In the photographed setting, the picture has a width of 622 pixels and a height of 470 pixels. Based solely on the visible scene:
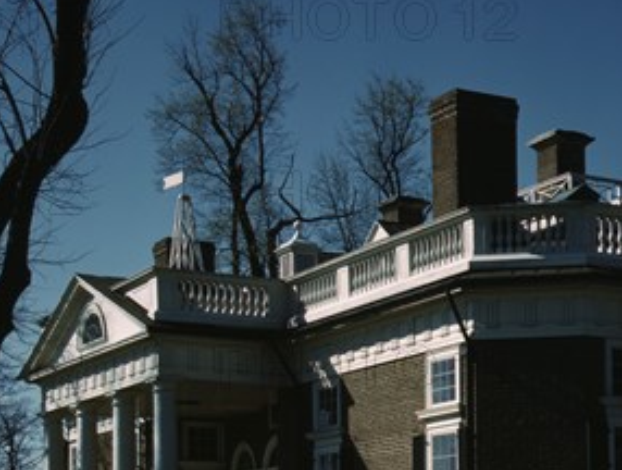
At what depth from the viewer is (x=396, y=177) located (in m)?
52.5

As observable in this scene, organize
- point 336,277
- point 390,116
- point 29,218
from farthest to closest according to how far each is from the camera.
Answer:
point 390,116 → point 336,277 → point 29,218

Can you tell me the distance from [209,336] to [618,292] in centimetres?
944

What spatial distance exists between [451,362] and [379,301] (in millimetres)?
2280

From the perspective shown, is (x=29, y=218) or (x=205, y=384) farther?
(x=205, y=384)

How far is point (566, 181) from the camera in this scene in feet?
109

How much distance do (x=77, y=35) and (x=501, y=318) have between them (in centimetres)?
984

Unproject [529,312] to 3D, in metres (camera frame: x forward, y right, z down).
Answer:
(26.72, 3.43, 1.21)

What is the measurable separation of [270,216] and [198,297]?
1740cm

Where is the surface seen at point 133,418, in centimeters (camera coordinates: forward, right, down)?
(3534, -364, 378)

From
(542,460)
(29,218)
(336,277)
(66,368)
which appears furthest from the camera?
(66,368)

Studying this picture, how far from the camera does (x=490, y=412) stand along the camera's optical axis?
26.7m

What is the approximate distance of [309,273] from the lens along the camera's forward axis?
33210mm

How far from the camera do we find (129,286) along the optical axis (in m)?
34.7

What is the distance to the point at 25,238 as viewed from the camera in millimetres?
20417

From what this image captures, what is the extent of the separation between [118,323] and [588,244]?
11631 millimetres

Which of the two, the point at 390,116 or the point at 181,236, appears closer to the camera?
the point at 181,236

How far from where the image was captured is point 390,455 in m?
29.5

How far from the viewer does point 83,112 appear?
20068 millimetres

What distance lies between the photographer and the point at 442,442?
27.8 metres

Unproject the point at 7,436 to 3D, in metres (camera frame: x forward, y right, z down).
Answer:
(62.90, -11.02, 7.34)

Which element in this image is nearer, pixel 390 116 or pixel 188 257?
pixel 188 257

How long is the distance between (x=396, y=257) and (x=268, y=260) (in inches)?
792
